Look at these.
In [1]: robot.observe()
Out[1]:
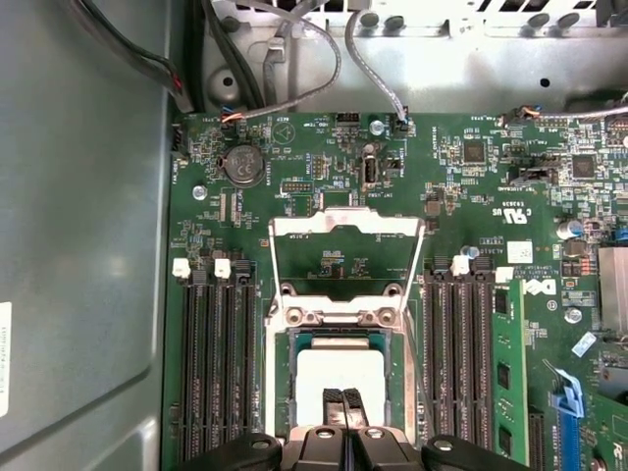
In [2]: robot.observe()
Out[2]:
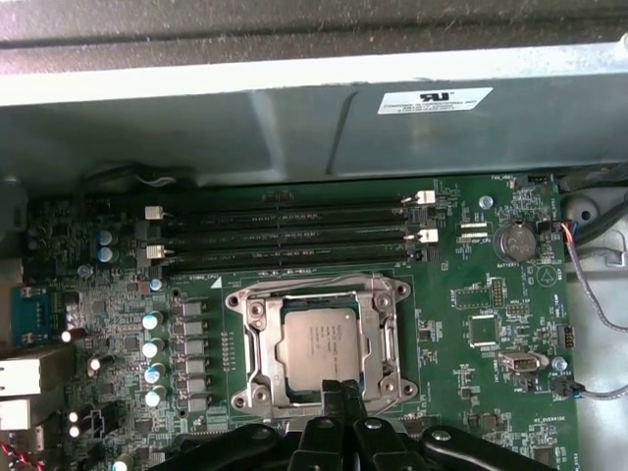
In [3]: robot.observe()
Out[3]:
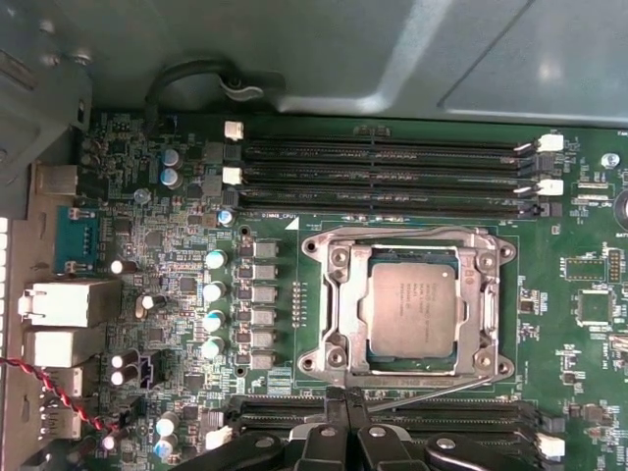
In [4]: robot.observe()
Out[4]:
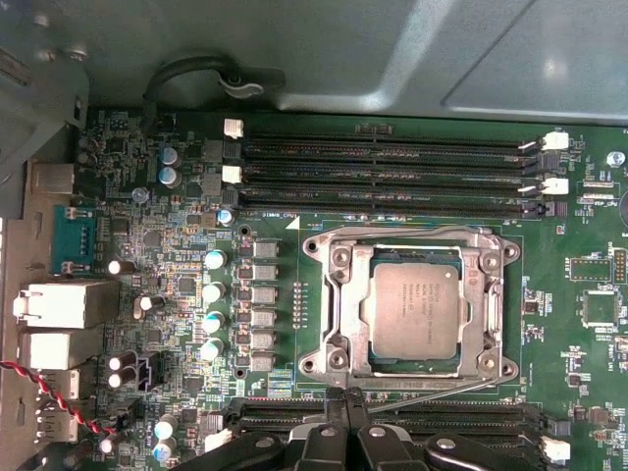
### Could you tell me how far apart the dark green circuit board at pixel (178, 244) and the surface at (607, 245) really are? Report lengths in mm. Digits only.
206

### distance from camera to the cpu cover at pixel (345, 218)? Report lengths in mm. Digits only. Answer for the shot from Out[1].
149

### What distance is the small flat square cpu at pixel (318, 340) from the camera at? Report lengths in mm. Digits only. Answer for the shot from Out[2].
208

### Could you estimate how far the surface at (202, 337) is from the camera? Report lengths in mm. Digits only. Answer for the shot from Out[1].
198

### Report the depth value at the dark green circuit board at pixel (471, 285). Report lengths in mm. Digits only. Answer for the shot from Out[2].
220

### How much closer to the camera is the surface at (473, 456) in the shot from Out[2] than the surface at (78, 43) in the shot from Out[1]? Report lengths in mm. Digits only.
40

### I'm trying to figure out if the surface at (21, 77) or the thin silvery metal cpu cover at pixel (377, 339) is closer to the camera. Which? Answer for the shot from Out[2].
surface at (21, 77)

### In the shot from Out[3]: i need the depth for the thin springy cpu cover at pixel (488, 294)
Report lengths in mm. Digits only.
181

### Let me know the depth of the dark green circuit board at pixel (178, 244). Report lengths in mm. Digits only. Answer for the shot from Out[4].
182

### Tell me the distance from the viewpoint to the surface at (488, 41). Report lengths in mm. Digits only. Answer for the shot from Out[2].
72

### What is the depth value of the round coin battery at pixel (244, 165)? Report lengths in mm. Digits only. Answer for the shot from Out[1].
202

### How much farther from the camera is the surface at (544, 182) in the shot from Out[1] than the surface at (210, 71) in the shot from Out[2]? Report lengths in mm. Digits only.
135

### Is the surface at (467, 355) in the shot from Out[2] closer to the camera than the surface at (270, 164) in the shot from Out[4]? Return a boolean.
False

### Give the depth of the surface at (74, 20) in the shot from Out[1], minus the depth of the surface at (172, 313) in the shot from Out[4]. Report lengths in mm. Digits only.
-50

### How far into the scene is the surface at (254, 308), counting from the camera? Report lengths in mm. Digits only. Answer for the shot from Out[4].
177

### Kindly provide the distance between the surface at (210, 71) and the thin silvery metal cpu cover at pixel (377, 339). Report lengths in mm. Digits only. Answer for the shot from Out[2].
172

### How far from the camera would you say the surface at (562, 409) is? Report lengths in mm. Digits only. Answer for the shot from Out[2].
219

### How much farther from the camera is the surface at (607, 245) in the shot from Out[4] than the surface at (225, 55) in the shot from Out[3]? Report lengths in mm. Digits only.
42

